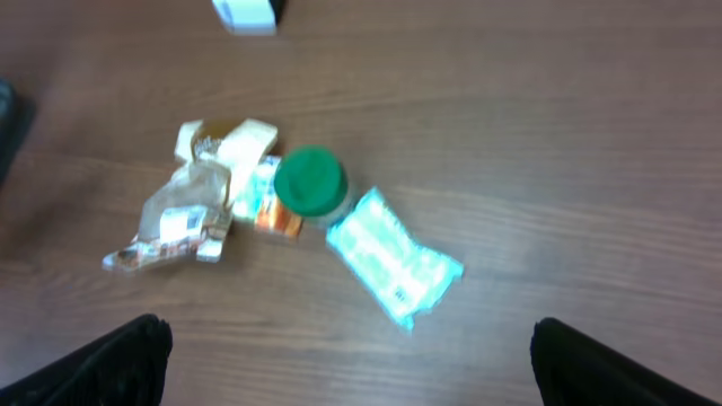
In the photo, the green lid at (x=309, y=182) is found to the left of the gripper.
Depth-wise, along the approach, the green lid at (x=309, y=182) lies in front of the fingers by 23.7 cm.
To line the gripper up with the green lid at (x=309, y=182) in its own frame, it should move 4.5 cm left and 5.1 cm down.
